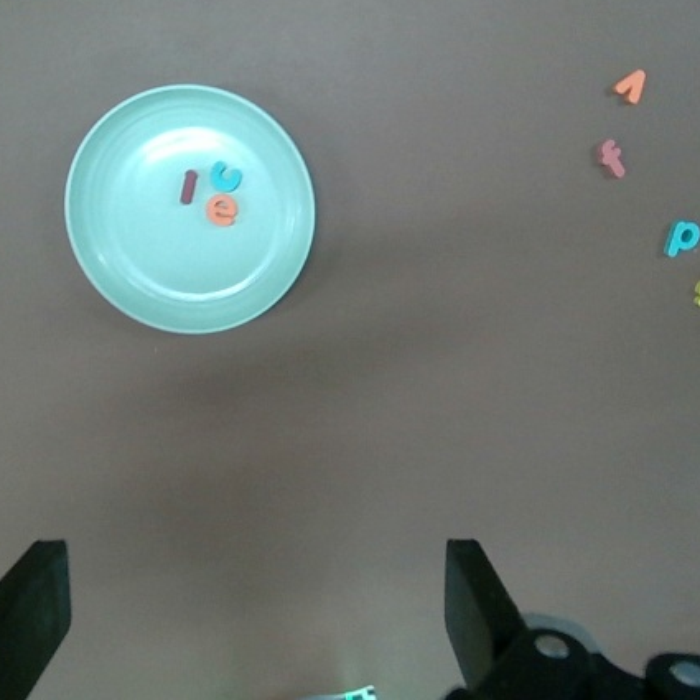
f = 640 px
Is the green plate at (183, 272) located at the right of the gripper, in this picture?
No
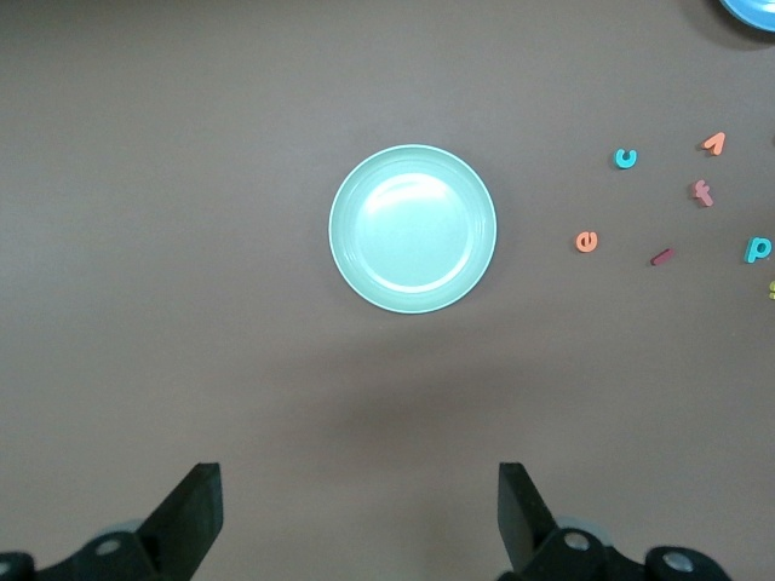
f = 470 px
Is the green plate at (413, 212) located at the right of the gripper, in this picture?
Yes
